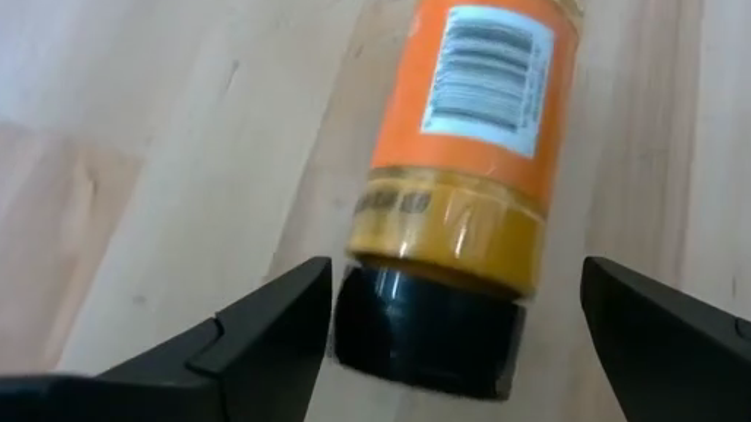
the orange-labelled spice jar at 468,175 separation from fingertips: 2.6 cm
